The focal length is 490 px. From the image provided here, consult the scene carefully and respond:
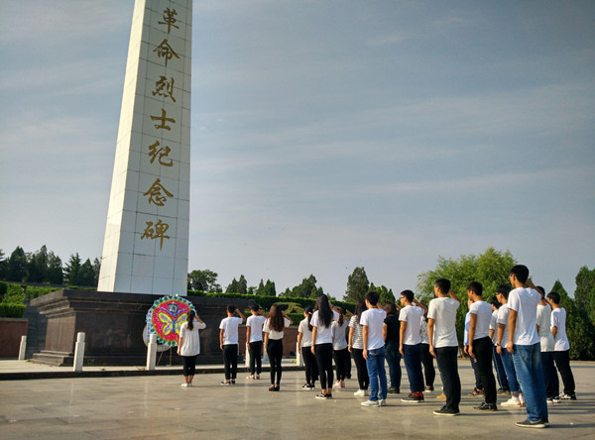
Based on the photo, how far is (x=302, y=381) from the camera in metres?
11.8

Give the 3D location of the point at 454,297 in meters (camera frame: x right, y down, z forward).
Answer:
(2.57, 1.27, 8.09)

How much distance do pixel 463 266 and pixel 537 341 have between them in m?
28.7

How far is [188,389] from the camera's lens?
31.3ft

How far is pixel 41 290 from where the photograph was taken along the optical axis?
40.9 metres

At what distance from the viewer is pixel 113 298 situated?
15.3 metres

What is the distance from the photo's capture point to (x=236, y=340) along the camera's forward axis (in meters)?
10.8

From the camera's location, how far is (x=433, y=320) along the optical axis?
6762mm

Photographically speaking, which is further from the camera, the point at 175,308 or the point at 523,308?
the point at 175,308

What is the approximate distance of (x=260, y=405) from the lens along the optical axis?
7.20 m

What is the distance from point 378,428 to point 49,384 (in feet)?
27.2

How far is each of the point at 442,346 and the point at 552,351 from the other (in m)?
2.47

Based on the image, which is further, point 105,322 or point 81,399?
point 105,322

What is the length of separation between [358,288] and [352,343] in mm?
64509

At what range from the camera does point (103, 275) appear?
1681 centimetres

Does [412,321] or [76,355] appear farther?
[76,355]

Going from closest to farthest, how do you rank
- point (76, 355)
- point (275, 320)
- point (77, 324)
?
point (275, 320), point (76, 355), point (77, 324)

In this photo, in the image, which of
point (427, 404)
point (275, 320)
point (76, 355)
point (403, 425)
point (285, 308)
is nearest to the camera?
point (403, 425)

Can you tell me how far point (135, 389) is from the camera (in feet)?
31.1

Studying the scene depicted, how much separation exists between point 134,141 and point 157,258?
409cm

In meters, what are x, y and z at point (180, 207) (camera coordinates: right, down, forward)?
(-4.15, -0.44, 17.62)

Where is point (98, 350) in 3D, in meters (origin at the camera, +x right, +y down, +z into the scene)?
(-6.00, 3.93, 14.92)

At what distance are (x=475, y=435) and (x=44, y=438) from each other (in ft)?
13.9
